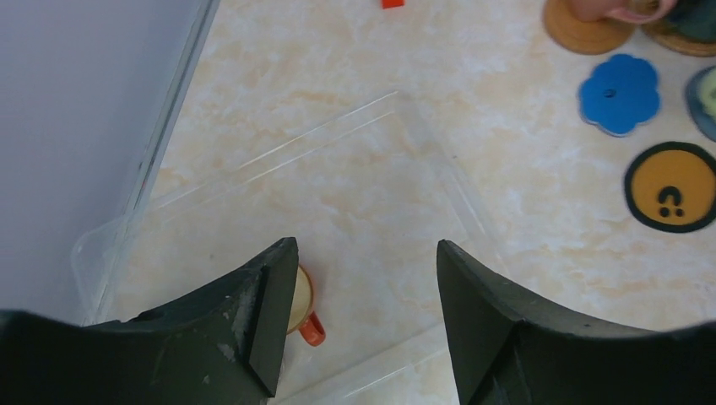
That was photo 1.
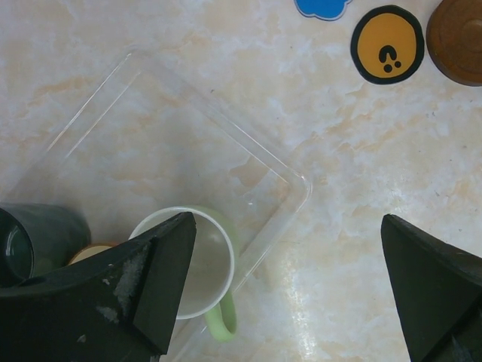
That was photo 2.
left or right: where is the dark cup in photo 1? right
